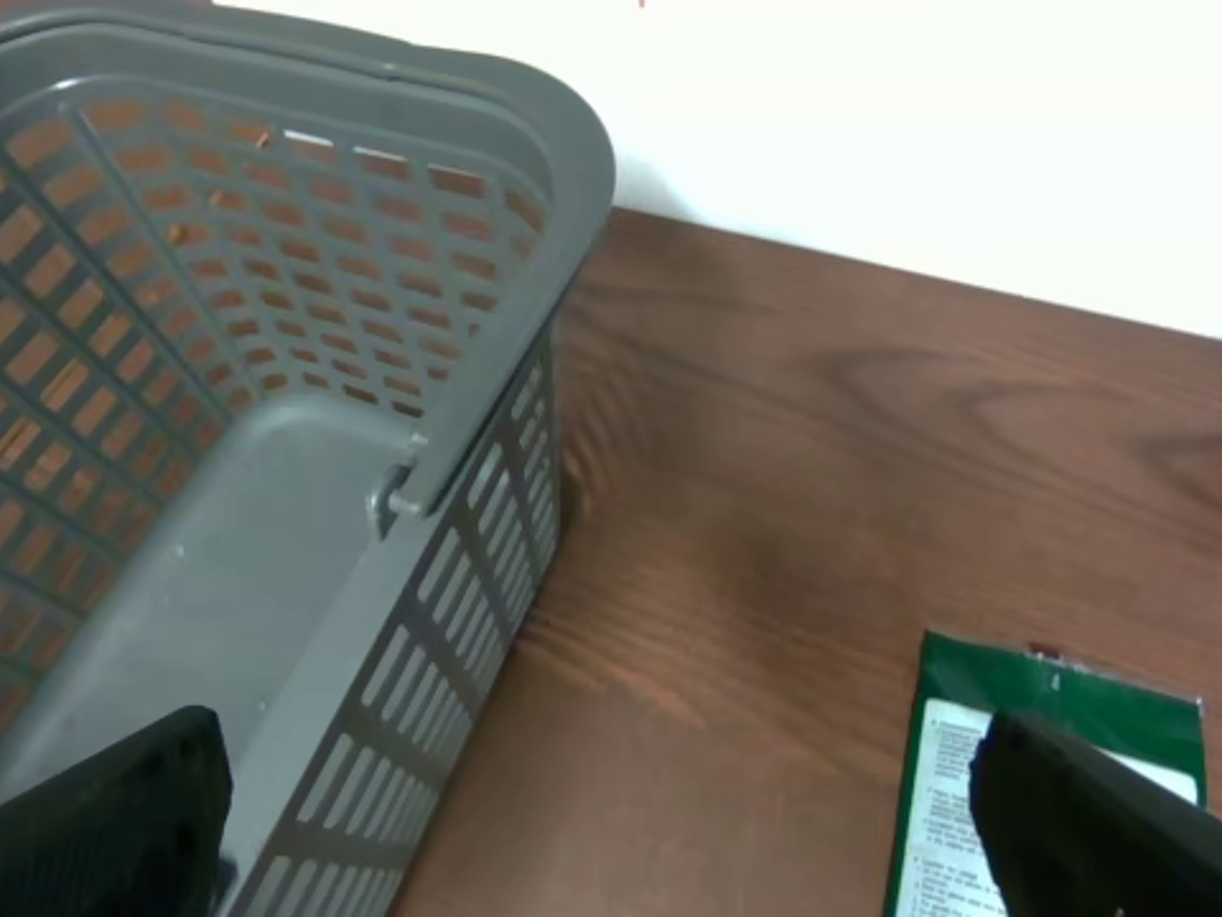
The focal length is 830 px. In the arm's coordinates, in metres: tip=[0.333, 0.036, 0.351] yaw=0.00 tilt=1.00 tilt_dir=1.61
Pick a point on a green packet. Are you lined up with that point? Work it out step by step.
Green packet: at (945, 790)
Going straight down, the gripper lands at: (634, 910)
Error right in the image ≈ 0.157 m
Error up in the image ≈ 0.052 m
Image right, in the arm's axes = (cos(yaw), sin(yaw)) = (cos(0.00), sin(0.00)) = (1.000, 0.000)
Image up, in the arm's axes = (-sin(yaw), cos(yaw)) = (0.000, 1.000)
Move = error right × image right + error up × image up = 0.157 × (1.000, 0.000) + 0.052 × (0.000, 1.000) = (0.157, 0.052) m
Goal = tip + move = (0.333, 0.036) + (0.157, 0.052) = (0.490, 0.088) m
Distance to move = √(0.157² + 0.052²) = 0.165 m
Lined up (within 0.02 m)? 0.165 ≥ 0.02, so no
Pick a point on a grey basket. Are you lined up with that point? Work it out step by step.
Grey basket: at (159, 383)
Going straight down, the gripper lands at: (634, 910)
Error right in the image ≈ -0.262 m
Error up in the image ≈ 0.255 m
Image right, in the arm's axes = (cos(yaw), sin(yaw)) = (cos(0.00), sin(0.00)) = (1.000, 0.000)
Image up, in the arm's axes = (-sin(yaw), cos(yaw)) = (0.000, 1.000)
Move = error right × image right + error up × image up = -0.262 × (1.000, 0.000) + 0.255 × (0.000, 1.000) = (-0.262, 0.255) m
Goal = tip + move = (0.333, 0.036) + (-0.262, 0.255) = (0.071, 0.291) m
Distance to move = √((-0.262)² + 0.255²) = 0.366 m
Lined up (within 0.02 m)? 0.366 ≥ 0.02, so no
